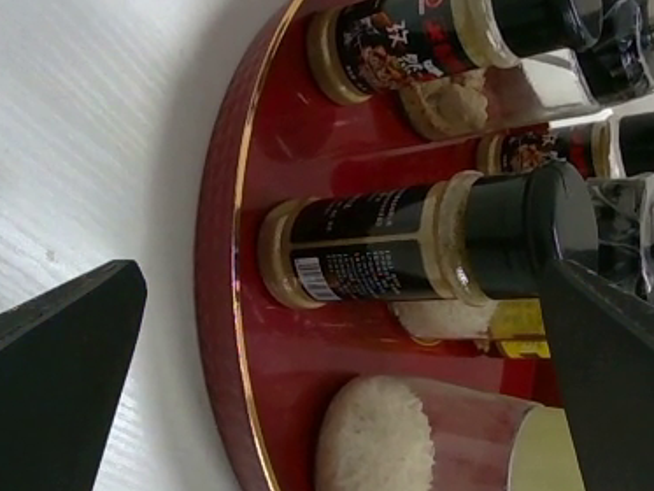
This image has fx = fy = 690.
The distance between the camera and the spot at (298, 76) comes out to 26.4 cm.
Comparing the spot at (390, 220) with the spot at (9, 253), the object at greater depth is the spot at (390, 220).
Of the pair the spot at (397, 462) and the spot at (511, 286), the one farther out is the spot at (397, 462).
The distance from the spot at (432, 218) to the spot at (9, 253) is 11.3 cm.
